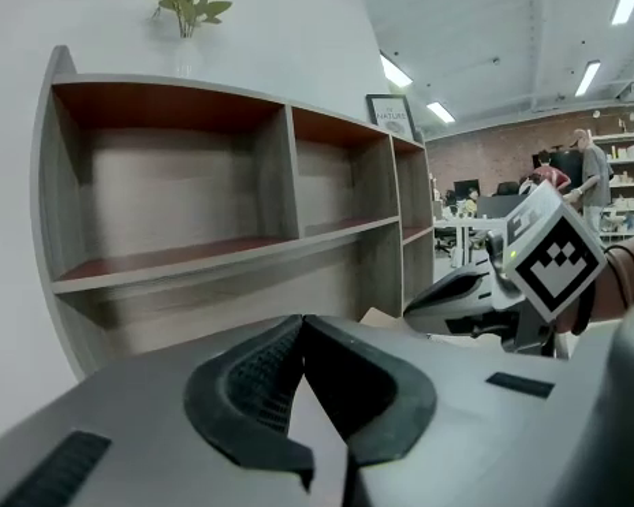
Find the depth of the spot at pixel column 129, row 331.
It's 21.9 cm away.
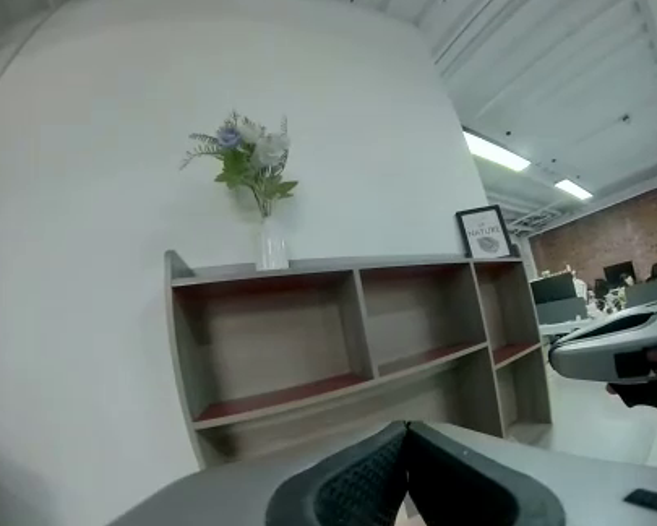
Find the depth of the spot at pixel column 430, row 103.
It's 67.6 cm away.
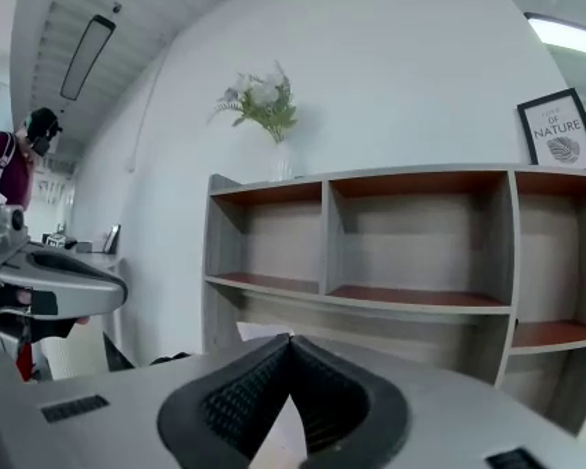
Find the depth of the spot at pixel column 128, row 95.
It's 106.7 cm away.
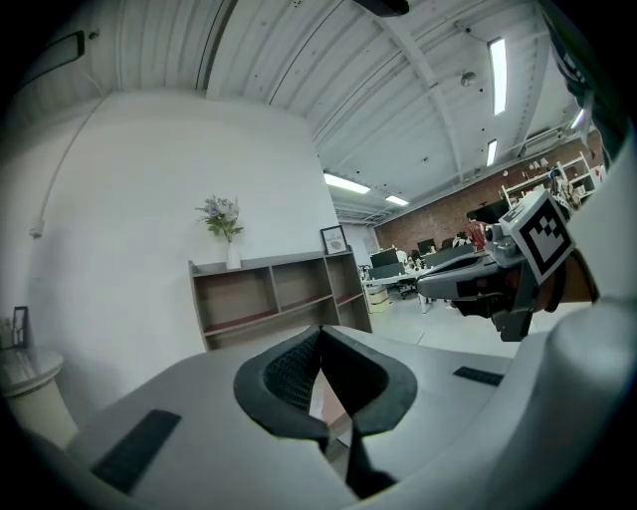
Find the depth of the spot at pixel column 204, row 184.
It's 45.5 cm away.
